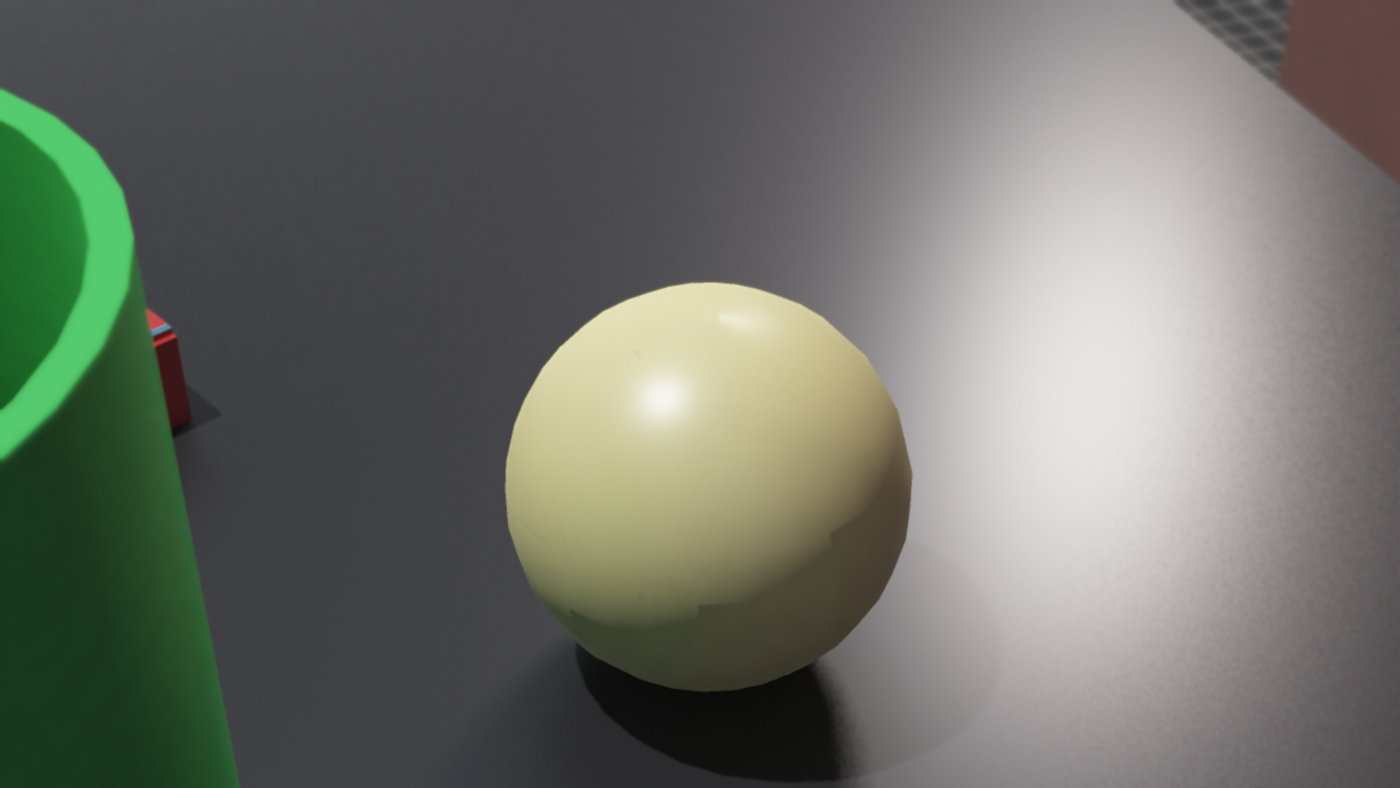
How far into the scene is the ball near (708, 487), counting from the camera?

Close to 21 cm.

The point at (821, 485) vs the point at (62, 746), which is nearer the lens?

The point at (62, 746) is nearer.

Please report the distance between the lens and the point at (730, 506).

Roughly 21 cm from the viewpoint.

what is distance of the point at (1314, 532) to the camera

27 cm.

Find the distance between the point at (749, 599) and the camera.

22 cm from the camera.

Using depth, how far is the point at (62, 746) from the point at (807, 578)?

Looks like 10 cm.

